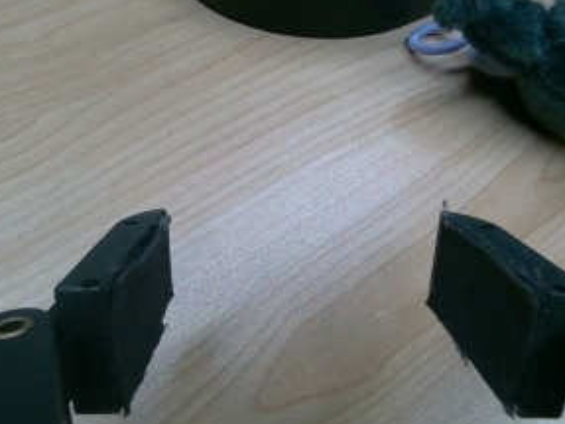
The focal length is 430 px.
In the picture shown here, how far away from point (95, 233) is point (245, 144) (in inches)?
2.39

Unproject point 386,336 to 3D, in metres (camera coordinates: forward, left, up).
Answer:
(0.123, -0.030, -0.035)

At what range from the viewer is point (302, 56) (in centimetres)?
18.8

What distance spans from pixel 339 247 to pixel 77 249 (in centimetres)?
8.2

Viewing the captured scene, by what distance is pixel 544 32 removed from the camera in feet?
0.499

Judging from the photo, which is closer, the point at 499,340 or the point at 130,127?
the point at 499,340

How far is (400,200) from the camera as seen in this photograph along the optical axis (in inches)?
5.88

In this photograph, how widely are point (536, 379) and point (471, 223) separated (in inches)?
1.28

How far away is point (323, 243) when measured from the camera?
0.138 meters

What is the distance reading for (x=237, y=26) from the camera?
197mm

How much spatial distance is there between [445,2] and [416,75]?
3.5 centimetres

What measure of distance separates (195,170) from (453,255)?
0.091 m

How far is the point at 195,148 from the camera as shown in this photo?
0.155 metres

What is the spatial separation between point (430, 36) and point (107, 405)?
7.84 inches

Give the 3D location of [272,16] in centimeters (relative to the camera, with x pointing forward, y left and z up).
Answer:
(18.9, 0.5, 8.6)

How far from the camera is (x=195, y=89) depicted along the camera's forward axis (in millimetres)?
172

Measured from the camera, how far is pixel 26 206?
13.7 centimetres

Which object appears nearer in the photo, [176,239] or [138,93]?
[176,239]

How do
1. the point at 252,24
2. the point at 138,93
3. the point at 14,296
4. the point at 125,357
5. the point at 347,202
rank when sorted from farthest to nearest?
1. the point at 252,24
2. the point at 138,93
3. the point at 347,202
4. the point at 14,296
5. the point at 125,357

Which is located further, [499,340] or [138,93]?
[138,93]

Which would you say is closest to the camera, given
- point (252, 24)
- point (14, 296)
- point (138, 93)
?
point (14, 296)

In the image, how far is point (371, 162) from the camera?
0.158 meters

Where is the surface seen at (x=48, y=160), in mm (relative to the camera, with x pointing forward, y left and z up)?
(147, 83, 18)
